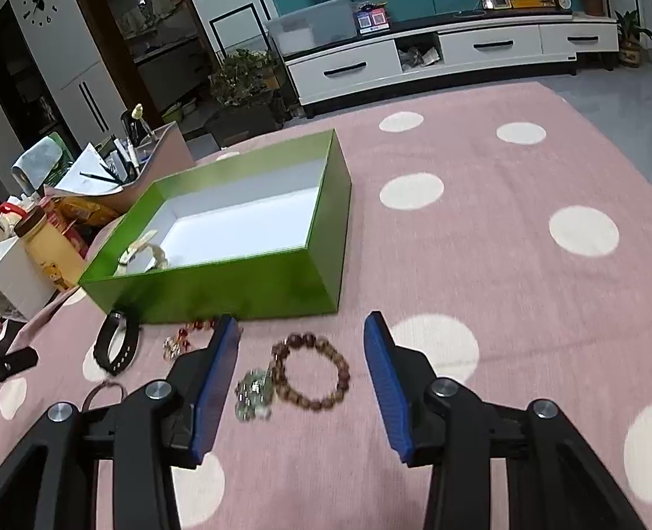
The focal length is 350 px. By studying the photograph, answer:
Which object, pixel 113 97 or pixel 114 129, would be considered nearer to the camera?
pixel 113 97

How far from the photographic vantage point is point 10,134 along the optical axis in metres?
2.374

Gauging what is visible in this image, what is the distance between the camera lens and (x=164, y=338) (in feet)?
1.051

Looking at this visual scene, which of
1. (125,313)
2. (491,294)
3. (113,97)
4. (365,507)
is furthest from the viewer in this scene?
(113,97)

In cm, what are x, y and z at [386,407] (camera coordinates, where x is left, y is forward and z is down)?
(-1.6, 8.8, 3.8)

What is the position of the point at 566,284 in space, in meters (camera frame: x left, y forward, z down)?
(-0.187, 0.227, 0.019)

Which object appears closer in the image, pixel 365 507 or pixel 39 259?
pixel 365 507

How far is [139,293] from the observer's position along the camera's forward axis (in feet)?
0.988

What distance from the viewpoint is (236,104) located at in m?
1.866

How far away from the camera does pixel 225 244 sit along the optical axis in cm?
40.6

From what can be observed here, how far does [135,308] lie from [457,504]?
1.145ft

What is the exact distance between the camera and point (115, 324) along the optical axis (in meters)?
0.339

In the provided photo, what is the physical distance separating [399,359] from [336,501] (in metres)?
0.142

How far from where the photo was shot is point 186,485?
20.2 centimetres

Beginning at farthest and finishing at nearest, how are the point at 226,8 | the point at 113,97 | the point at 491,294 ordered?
1. the point at 113,97
2. the point at 226,8
3. the point at 491,294

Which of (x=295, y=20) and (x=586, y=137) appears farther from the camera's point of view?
(x=295, y=20)

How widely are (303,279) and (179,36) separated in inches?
171.29

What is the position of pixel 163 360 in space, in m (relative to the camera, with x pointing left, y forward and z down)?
(0.152, 0.299, 0.093)

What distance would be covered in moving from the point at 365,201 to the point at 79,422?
13.95 inches

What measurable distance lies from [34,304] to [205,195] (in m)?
0.357

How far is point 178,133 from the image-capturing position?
605 millimetres

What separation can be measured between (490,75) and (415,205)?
175.4cm

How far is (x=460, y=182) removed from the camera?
0.357 meters
